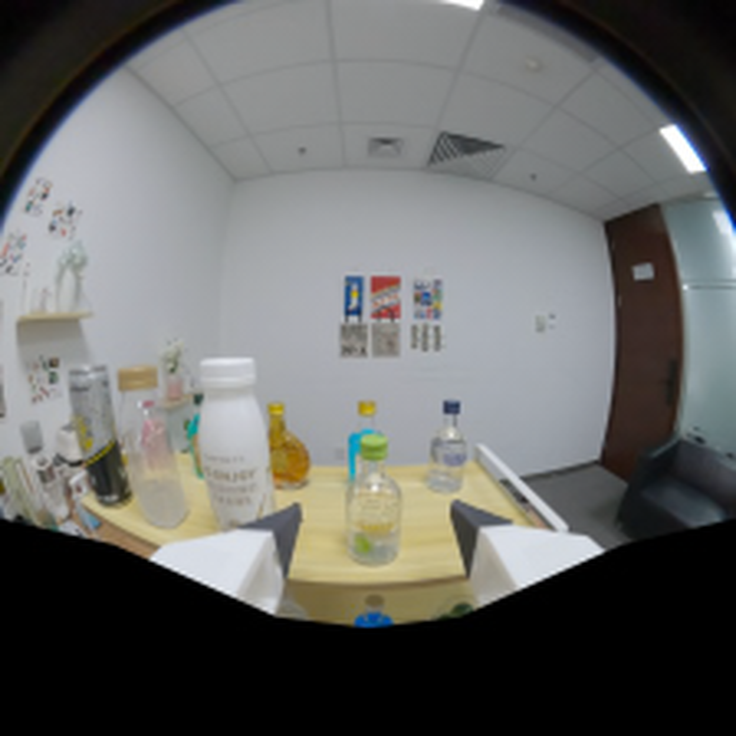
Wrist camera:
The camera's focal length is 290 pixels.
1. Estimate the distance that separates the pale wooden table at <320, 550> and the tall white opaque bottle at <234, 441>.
about 11 centimeters
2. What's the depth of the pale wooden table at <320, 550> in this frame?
about 19 centimeters
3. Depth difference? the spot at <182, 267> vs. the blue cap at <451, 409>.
about 109 centimeters
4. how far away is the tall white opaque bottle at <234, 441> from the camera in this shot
about 16 centimeters
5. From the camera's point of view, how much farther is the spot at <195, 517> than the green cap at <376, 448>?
about 3 centimeters
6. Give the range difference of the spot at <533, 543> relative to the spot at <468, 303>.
about -190 centimeters
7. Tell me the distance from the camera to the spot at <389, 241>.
about 191 centimeters
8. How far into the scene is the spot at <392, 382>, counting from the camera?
about 202 centimeters
